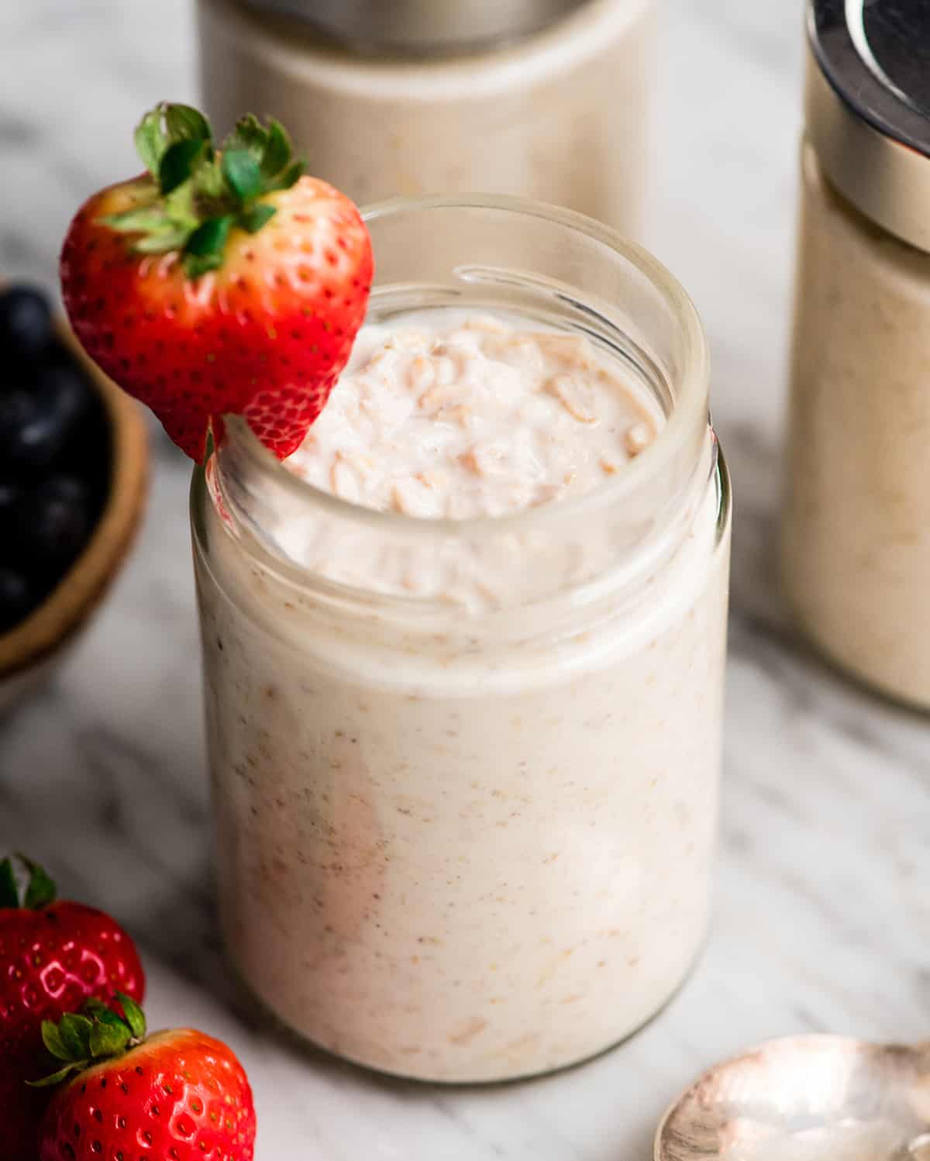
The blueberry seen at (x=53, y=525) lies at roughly 49.6 centimeters from the camera.
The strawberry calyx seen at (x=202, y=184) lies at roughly 36.4 centimeters from the camera.
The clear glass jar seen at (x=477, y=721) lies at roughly 38.8 centimeters from the camera.
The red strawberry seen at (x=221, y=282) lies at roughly 36.1 centimeters from the camera.
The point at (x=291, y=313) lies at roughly 36.3 centimeters from the camera.
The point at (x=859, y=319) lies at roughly 45.3 centimeters from the camera.
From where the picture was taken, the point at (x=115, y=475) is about 50.7 centimeters away.
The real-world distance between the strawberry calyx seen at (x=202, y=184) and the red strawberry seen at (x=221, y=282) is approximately 1.3 centimeters.
